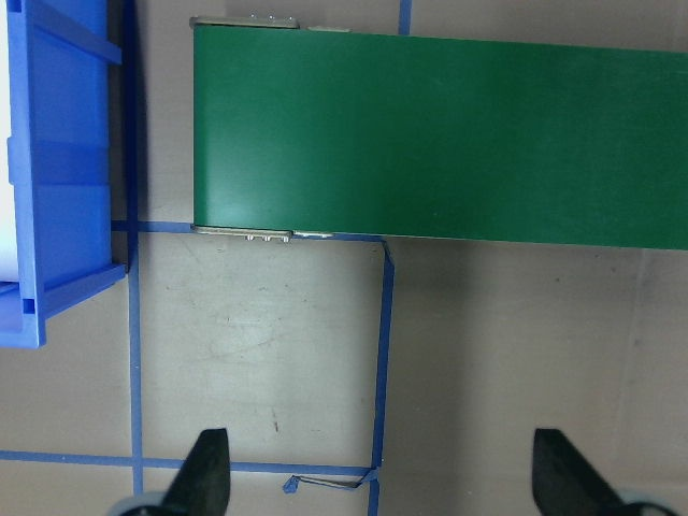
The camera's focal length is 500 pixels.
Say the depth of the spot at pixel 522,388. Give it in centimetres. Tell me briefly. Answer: In camera coordinates, the spot at pixel 522,388 has a depth of 49.1 cm.
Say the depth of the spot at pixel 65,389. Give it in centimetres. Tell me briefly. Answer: In camera coordinates, the spot at pixel 65,389 has a depth of 48.9 cm.
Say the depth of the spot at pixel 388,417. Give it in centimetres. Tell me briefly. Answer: In camera coordinates, the spot at pixel 388,417 has a depth of 49.5 cm.
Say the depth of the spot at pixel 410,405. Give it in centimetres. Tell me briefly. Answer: In camera coordinates, the spot at pixel 410,405 has a depth of 49.3 cm.
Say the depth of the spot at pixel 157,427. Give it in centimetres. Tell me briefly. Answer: In camera coordinates, the spot at pixel 157,427 has a depth of 49.6 cm.
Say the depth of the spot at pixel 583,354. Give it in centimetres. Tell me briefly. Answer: In camera coordinates, the spot at pixel 583,354 has a depth of 48.5 cm.
